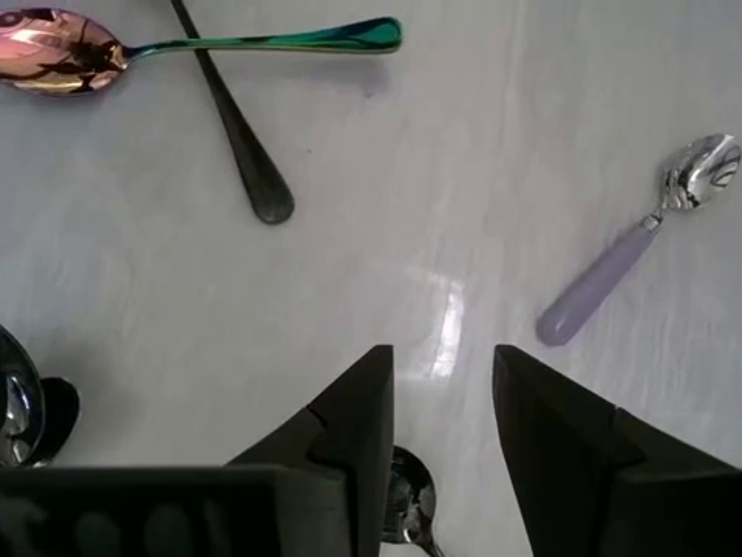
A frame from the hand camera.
Using column numbers that increase to the right, is the column of the lilac handle at (571, 310) the smaller number compared with the teal handle at (365, 37)? Answer: no
Scrolling through this picture from its lower end, which of the lilac handle at (571, 310) or the iridescent teal-handled spoon at (42, 48) do you come across first? Answer: the lilac handle
If the image is revealed gradually from the bottom up, which of the iridescent teal-handled spoon at (42, 48) or the black spoon at (272, 201) appears last? Answer: the iridescent teal-handled spoon
From the camera's view, which side of the lilac handle at (571, 310), right or left, is farther from the gripper? Answer: right
Would it be wrong to deny that the iridescent teal-handled spoon at (42, 48) is to the right of the black spoon at (272, 201), from the camera's perspective? Answer: no
Does dragging the iridescent teal-handled spoon at (42, 48) leftward take it away from the middle of the image? Answer: yes
